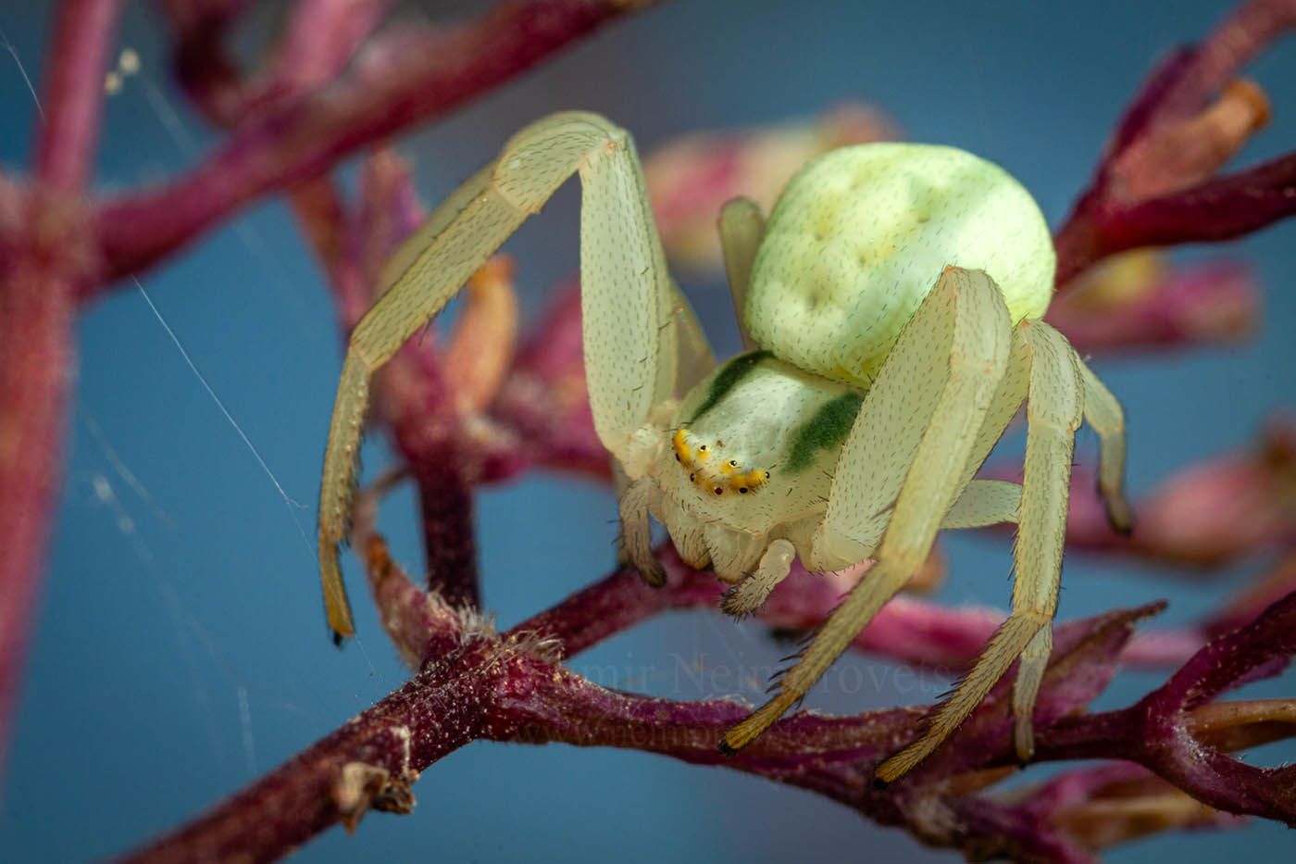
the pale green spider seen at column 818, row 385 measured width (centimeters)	1.1
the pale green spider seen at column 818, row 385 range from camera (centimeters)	2.9
